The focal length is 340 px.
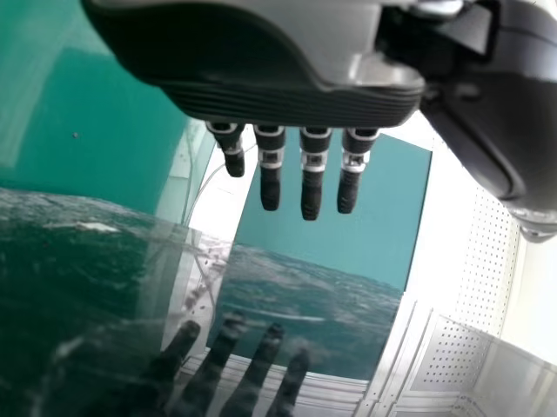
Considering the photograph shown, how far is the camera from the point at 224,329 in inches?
3.64

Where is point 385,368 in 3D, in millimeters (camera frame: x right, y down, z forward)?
(29, 50, 92)

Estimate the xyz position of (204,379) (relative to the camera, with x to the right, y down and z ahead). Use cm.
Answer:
(-1.6, 3.6, 6.2)

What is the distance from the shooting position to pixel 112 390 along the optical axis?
0.05 m

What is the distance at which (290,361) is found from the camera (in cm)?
8.2

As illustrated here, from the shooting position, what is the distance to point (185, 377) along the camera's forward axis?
6.0 cm

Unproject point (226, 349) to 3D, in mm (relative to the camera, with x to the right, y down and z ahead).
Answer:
(-14, 37, 79)

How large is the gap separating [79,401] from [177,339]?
0.120 ft

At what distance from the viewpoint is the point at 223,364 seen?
0.07 metres

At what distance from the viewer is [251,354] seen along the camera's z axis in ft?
0.26

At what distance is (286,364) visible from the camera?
8.0cm

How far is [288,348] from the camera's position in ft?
0.30

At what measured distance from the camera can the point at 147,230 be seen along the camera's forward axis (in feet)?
0.69
